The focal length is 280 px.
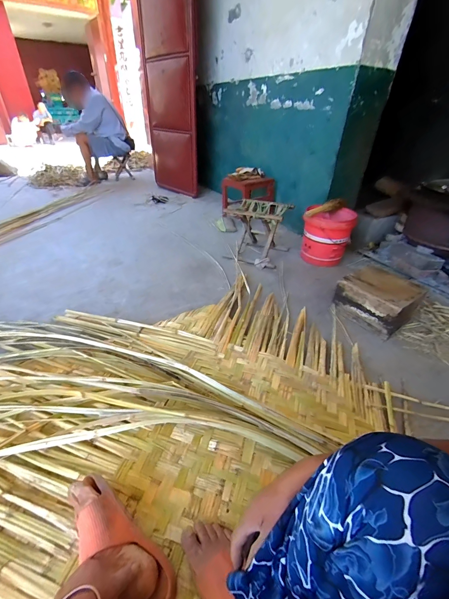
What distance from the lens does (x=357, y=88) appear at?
1441mm

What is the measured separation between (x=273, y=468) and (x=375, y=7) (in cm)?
194.3

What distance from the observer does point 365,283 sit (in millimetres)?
1123

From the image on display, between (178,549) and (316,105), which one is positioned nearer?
(178,549)

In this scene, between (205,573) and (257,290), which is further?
(257,290)

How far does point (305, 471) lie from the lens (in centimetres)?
38.0

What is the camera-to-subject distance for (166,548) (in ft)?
1.738

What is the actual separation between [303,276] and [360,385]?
26.04 inches

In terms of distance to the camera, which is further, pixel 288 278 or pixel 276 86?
pixel 276 86

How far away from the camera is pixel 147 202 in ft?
8.957

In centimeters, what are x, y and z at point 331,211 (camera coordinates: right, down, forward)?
(60.5, -49.8, 157.3)

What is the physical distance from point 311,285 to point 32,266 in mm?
1568

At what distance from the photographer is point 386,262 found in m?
1.695

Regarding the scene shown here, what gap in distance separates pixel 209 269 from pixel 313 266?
57.6 centimetres

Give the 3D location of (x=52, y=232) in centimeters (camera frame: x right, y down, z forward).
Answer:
(-124.2, -48.7, 200.5)

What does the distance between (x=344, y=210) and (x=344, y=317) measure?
714 millimetres

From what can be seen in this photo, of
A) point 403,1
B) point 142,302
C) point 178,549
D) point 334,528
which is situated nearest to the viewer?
point 334,528

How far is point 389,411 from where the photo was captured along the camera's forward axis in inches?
31.54

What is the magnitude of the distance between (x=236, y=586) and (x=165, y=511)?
0.830 feet

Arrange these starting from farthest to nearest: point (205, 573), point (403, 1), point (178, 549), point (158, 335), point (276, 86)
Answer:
point (276, 86) > point (403, 1) > point (158, 335) > point (178, 549) > point (205, 573)

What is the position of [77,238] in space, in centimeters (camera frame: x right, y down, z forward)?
(-106.0, -44.0, 199.6)

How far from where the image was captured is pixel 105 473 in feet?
2.093

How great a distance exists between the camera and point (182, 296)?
1.306m
